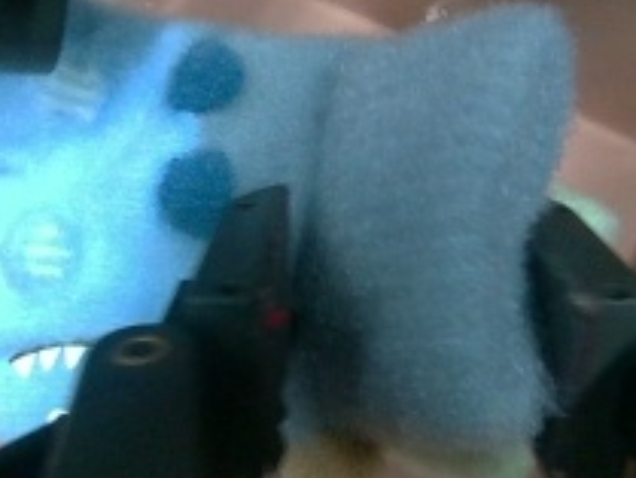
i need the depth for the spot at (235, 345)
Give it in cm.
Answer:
In camera coordinates, the spot at (235, 345) has a depth of 7 cm.
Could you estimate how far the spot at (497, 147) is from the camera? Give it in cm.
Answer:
The camera is separated from the spot at (497, 147) by 8 cm.
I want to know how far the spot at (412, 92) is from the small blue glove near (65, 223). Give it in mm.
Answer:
In the real scene, the spot at (412, 92) and the small blue glove near (65, 223) are separated by 56 mm, point to point.
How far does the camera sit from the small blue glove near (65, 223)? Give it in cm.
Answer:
Relative to the camera, the small blue glove near (65, 223) sits at a depth of 10 cm.
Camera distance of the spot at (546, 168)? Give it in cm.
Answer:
The z-distance from the camera to the spot at (546, 168) is 9 cm.
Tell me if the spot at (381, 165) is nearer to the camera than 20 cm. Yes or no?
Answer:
yes
